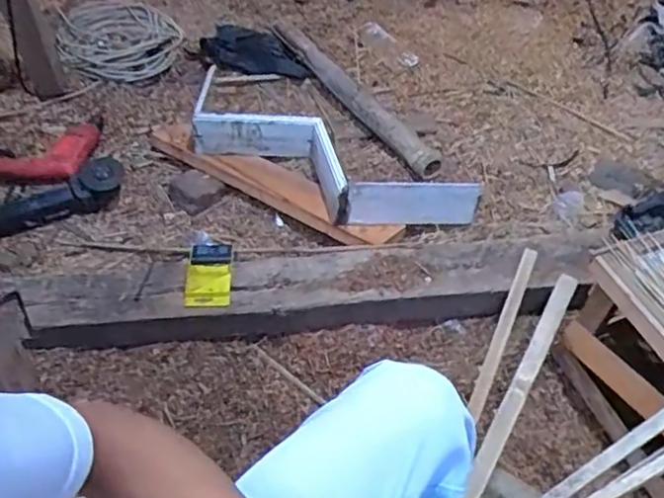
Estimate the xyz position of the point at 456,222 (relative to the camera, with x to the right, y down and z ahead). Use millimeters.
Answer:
(240, -50, 1172)

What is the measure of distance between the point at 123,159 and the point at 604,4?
3.886 ft

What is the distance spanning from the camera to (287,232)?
1.186 m

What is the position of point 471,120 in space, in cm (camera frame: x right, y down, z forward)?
(32.0, -29.5, 139.8)

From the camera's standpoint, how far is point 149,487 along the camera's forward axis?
37.2cm

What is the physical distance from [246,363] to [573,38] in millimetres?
1109

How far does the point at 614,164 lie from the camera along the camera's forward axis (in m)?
1.282

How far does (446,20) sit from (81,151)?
3.244 ft

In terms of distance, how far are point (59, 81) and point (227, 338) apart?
0.866 metres

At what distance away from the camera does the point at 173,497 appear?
1.176ft

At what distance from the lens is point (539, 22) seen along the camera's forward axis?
5.047 ft

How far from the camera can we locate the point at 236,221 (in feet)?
3.958

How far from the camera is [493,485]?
2.917 feet

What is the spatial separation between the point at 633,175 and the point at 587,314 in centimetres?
48.0

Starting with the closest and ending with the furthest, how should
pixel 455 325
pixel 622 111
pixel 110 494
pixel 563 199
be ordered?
pixel 110 494, pixel 455 325, pixel 563 199, pixel 622 111

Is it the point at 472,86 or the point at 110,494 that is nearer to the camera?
the point at 110,494

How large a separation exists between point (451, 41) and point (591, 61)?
0.342 m

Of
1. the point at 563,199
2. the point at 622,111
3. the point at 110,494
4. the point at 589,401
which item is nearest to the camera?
the point at 110,494

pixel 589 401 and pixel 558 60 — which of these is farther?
pixel 558 60

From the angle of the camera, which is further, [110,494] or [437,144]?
[437,144]

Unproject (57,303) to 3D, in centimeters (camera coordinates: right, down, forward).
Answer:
(-44.5, 8.9, 98.9)

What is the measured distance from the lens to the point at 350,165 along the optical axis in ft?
4.270

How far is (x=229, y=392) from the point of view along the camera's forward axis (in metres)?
0.979
